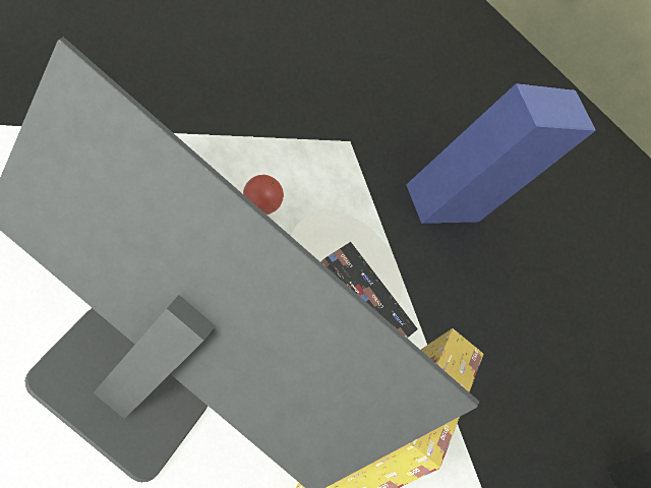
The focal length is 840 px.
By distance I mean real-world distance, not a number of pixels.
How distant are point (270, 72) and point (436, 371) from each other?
6.602ft

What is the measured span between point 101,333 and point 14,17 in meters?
1.436

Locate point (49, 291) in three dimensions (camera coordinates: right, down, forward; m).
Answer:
(-0.389, 0.067, 1.186)

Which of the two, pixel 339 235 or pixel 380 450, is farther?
pixel 339 235

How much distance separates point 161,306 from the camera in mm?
991

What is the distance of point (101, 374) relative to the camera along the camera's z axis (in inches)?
45.45

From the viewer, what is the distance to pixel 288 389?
97.7 cm

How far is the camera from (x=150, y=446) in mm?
1140

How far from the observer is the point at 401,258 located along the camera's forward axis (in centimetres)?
260.9

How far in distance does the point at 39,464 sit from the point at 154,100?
4.964ft

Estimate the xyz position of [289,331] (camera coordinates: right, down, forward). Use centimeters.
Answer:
(-3.9, 9.5, 91.2)

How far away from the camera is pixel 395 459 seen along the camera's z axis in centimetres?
103.3

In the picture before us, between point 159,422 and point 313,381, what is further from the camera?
point 159,422

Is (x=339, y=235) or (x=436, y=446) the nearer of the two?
(x=436, y=446)

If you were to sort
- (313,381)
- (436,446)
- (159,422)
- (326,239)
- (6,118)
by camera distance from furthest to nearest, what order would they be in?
(6,118)
(326,239)
(159,422)
(436,446)
(313,381)

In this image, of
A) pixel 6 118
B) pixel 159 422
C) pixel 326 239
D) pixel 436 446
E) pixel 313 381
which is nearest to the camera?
pixel 313 381

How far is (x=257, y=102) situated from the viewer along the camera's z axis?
262.0 centimetres

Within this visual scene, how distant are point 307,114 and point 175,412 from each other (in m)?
1.669

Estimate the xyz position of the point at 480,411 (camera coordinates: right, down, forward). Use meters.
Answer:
(0.455, 0.491, 2.468)

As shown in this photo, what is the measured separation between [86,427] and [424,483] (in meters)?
0.555

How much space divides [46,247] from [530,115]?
1655 mm

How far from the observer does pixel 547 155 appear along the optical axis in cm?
254.7

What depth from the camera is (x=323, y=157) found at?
5.280ft
